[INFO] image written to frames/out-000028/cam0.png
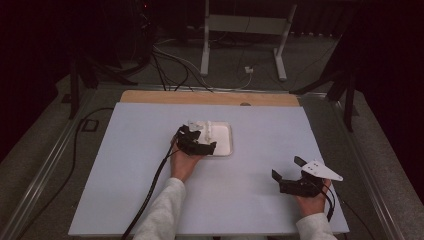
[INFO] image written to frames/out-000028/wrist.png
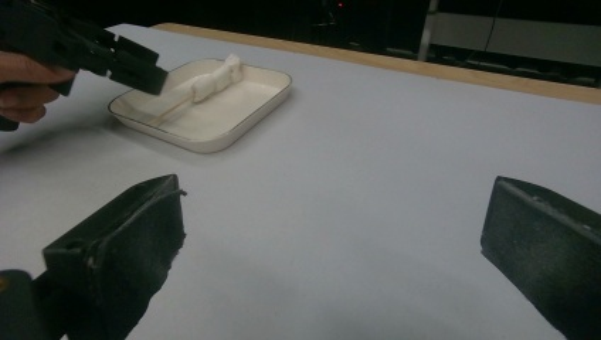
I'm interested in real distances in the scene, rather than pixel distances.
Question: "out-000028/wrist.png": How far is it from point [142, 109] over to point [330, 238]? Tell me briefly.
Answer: approx 10.2 in

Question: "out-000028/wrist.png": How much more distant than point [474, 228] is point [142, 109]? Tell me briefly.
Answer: Close to 5.3 in.

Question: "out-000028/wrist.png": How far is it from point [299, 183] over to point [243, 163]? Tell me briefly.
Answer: It comes to 2.1 in.

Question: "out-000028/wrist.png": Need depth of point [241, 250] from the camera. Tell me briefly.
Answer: Somewhere near 7.5 in.

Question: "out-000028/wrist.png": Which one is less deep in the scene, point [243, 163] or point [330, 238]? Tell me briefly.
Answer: Looks like point [330, 238].

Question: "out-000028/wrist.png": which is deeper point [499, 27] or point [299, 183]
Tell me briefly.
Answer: The farther one is point [499, 27].

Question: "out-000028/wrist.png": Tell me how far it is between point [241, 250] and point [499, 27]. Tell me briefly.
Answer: I get 66.5 in.

